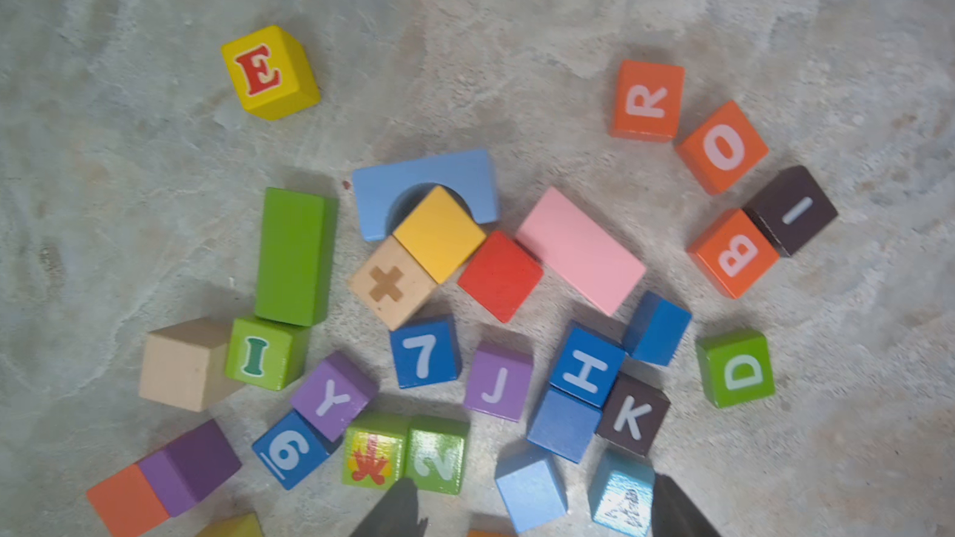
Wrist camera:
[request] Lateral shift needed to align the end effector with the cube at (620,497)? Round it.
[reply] 4 centimeters right
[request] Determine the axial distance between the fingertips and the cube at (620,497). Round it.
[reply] 7 centimeters
